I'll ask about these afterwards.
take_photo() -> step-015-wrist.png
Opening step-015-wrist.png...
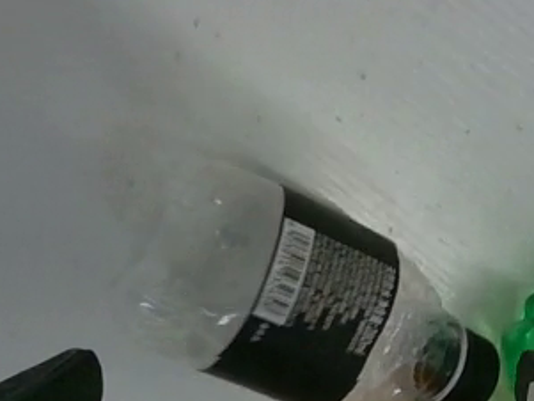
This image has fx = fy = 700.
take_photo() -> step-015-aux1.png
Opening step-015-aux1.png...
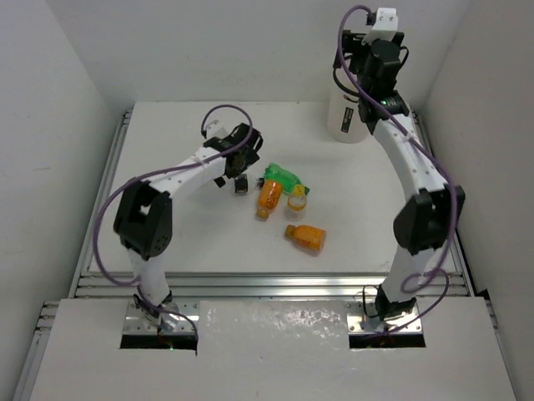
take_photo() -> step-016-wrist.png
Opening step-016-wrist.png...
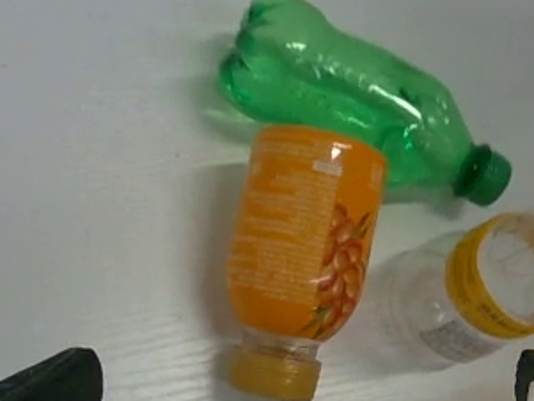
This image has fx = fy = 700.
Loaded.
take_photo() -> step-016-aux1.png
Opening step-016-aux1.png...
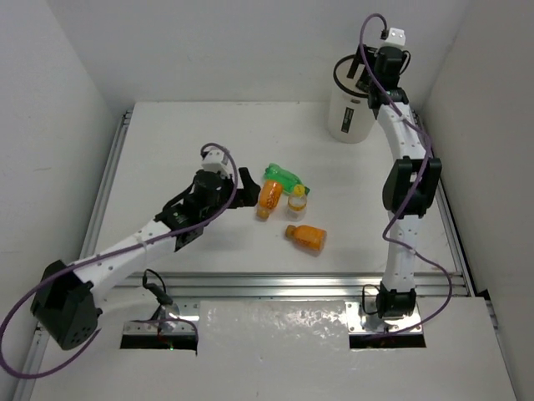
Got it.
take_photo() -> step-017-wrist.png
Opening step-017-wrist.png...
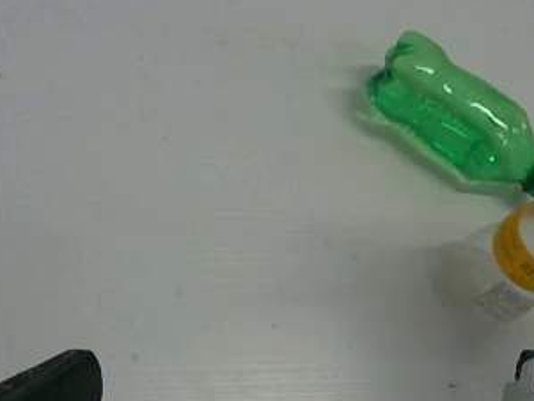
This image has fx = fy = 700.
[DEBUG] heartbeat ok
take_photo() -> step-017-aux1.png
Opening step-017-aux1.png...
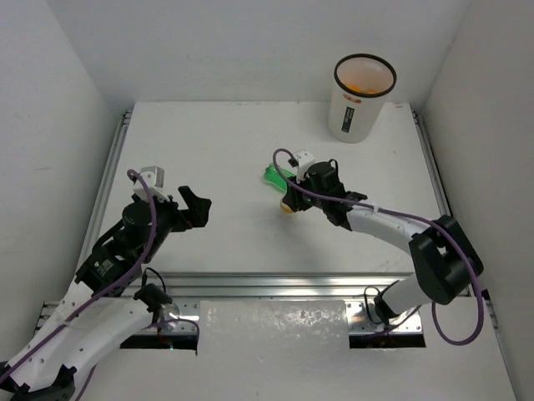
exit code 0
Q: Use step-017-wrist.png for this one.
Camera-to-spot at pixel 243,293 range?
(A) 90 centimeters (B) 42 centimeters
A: B
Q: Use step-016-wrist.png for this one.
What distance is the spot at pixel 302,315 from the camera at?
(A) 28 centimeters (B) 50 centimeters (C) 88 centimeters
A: A
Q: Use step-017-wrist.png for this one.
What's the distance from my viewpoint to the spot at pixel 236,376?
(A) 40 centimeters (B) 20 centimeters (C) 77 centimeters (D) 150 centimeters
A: A
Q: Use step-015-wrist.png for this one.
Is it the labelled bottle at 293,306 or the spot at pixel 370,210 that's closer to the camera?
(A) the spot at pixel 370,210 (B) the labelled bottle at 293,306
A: B
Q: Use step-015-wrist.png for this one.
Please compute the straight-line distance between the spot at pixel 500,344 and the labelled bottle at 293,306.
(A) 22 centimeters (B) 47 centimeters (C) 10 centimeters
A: C
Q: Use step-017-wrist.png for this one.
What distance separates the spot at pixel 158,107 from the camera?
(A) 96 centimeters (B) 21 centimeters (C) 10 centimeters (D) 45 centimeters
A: D
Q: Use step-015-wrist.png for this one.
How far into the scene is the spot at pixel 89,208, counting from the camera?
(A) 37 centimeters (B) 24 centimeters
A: B
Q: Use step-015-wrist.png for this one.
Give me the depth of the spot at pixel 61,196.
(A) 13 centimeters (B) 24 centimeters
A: B
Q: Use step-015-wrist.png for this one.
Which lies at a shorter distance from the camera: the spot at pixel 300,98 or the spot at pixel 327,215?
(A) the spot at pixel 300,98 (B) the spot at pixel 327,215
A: B
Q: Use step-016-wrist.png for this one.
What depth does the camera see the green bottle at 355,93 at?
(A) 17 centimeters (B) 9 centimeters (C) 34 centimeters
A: C
